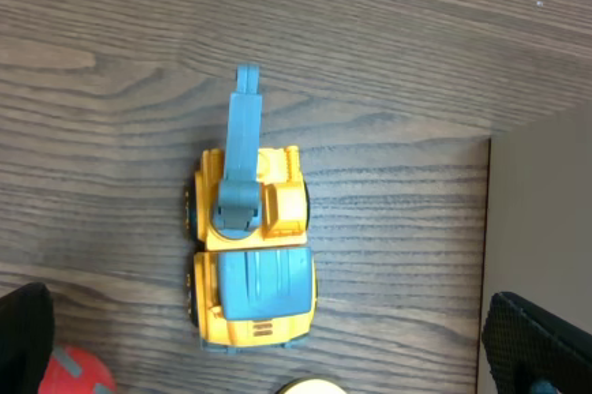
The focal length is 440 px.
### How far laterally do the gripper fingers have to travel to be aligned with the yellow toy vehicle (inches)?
left by 0.4 inches

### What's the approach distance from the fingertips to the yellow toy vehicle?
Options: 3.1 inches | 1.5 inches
3.1 inches

